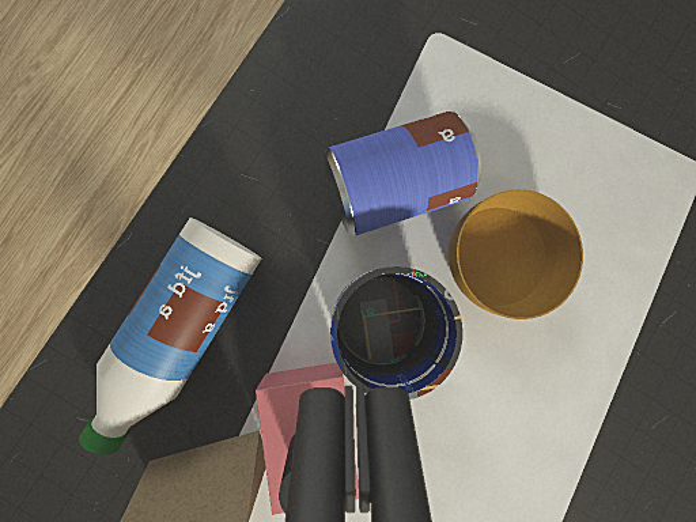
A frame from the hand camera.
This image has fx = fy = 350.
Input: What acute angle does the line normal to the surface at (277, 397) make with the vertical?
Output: 0°
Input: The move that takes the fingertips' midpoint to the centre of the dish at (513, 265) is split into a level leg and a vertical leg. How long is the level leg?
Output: 16 cm
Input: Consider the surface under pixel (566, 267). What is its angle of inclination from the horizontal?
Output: 84°
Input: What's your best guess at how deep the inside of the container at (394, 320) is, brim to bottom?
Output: 8 cm
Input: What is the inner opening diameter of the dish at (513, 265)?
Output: 11 cm
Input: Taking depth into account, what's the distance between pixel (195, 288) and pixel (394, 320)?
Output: 17 cm
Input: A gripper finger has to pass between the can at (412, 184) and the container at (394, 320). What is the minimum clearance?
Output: 3 cm
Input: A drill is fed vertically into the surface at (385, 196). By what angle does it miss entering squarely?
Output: 31°
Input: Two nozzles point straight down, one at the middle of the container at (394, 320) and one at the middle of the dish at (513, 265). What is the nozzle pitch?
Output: 13 cm
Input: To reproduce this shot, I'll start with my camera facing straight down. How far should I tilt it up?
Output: 4°
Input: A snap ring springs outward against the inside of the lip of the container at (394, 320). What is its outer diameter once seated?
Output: 8 cm
